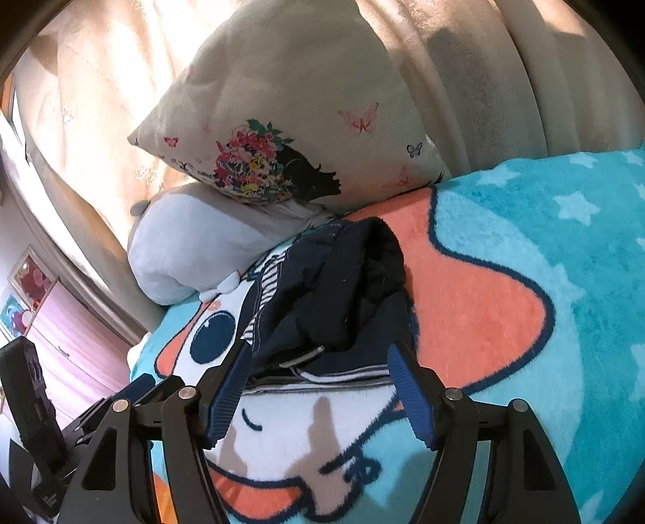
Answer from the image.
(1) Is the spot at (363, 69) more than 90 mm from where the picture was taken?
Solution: yes
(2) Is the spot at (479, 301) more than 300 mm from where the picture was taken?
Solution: no
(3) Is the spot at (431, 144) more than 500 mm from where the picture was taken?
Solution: no
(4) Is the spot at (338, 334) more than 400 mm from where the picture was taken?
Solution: no
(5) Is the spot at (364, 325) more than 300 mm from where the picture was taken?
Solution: no
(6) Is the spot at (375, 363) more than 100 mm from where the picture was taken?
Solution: yes
